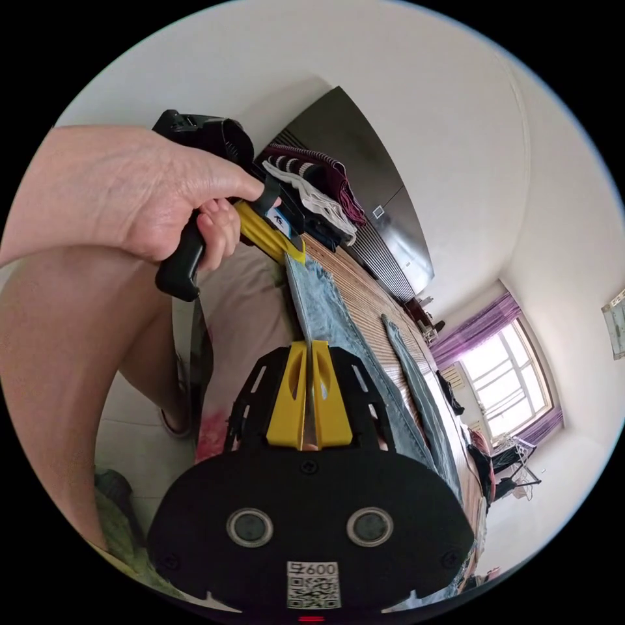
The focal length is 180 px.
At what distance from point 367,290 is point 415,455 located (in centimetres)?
83.3

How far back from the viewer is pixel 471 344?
3967mm

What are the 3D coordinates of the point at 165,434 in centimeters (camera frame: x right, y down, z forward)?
(-64.2, 48.9, 55.5)

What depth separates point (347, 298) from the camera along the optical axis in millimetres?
620

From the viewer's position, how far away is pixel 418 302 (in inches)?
123.16

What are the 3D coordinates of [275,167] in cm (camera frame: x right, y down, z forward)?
(-18.8, -76.4, 72.0)

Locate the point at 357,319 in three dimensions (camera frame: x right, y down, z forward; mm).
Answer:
(141, -7, 581)

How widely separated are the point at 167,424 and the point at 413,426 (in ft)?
2.985

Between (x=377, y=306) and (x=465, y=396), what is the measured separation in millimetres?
5265

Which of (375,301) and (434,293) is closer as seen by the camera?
(375,301)

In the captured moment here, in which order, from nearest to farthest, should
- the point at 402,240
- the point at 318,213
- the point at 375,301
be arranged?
the point at 318,213
the point at 375,301
the point at 402,240

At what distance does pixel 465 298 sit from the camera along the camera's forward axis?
398.8cm

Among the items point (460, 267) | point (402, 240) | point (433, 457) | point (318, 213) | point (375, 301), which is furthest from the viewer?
point (460, 267)

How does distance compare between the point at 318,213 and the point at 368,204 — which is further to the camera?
the point at 368,204

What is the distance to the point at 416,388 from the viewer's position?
2.187 feet

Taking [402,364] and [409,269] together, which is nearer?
[402,364]

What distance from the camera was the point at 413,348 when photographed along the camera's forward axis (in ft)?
3.653

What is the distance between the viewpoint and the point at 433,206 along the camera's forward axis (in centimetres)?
150.6

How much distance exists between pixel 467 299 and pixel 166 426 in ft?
19.970

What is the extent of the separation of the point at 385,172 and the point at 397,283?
152.8 centimetres

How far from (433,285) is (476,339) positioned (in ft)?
9.075

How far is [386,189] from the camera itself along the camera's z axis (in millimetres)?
1216

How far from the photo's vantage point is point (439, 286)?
302.0cm
